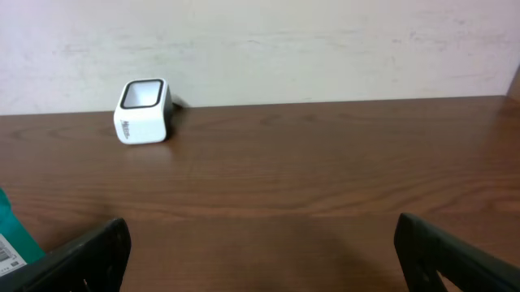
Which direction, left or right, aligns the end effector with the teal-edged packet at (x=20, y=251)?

left

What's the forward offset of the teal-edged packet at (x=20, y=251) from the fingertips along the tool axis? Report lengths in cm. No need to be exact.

9

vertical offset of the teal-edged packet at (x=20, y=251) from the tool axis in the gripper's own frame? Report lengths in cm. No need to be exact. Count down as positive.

11

